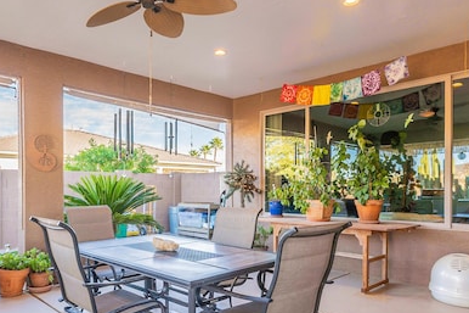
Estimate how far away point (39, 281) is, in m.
3.906
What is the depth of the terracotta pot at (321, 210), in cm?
449.2
